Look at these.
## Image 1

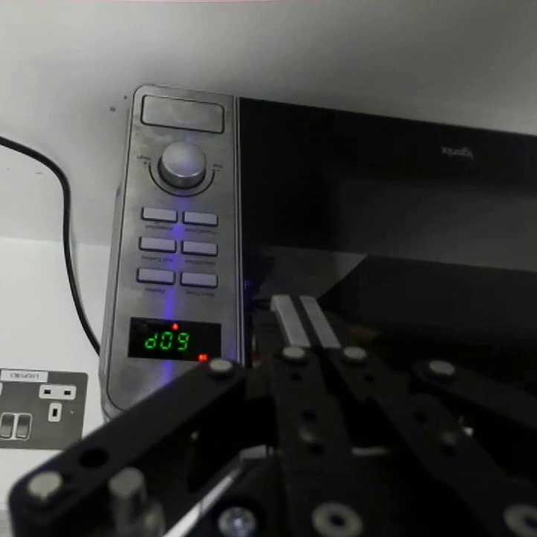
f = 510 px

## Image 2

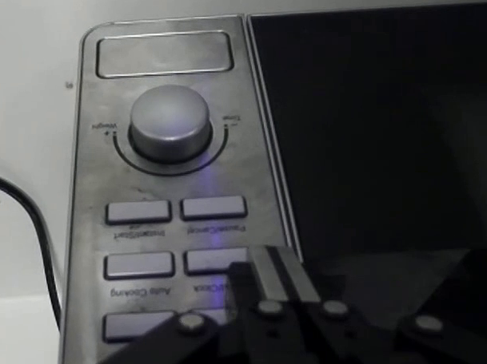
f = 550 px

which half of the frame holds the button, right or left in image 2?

left

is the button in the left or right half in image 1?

left

